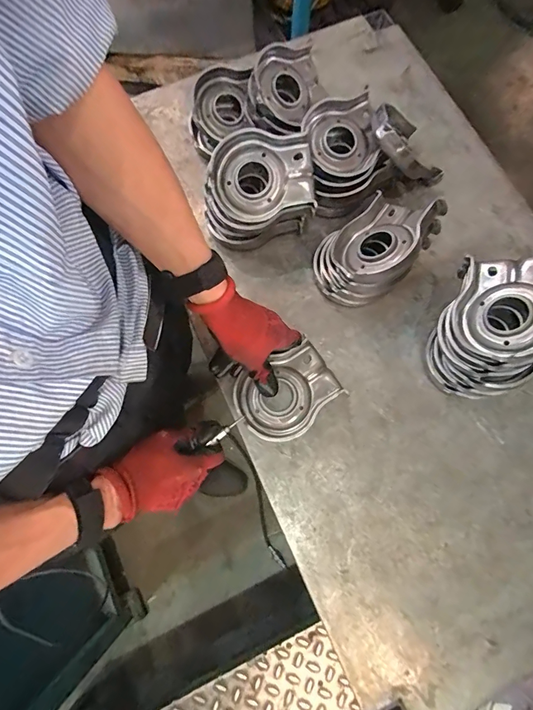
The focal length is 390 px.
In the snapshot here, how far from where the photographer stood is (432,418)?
0.477m

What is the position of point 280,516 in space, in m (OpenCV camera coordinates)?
(0.017, 0.188, 0.451)

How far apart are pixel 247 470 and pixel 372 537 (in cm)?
75.3

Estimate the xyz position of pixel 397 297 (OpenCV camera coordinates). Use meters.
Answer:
(0.178, -0.079, 0.526)

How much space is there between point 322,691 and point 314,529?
58.4 centimetres

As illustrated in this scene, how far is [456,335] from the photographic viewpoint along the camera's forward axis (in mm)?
440

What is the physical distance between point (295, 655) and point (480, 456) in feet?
2.050

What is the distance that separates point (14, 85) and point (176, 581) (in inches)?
46.44

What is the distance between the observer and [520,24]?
1.671 m

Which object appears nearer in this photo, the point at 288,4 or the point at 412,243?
the point at 412,243

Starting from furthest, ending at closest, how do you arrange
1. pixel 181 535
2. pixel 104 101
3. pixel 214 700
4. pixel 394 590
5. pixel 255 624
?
pixel 181 535 > pixel 255 624 > pixel 214 700 > pixel 394 590 > pixel 104 101

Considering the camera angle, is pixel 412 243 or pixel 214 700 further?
pixel 214 700

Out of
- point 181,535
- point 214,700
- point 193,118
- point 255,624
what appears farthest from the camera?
point 181,535

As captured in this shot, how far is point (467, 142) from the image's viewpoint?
2.007ft

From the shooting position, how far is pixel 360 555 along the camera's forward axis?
1.448 ft

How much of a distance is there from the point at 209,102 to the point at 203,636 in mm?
1218

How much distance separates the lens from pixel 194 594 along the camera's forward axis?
1.085 meters

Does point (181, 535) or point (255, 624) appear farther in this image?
point (181, 535)

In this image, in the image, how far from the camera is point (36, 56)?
0.234 m

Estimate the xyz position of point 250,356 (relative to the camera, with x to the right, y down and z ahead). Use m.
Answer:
(-0.017, 0.002, 0.419)

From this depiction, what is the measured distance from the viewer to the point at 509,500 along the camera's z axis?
45.7 centimetres

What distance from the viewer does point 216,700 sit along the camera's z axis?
779 mm

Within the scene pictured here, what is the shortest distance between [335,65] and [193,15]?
1.080 meters
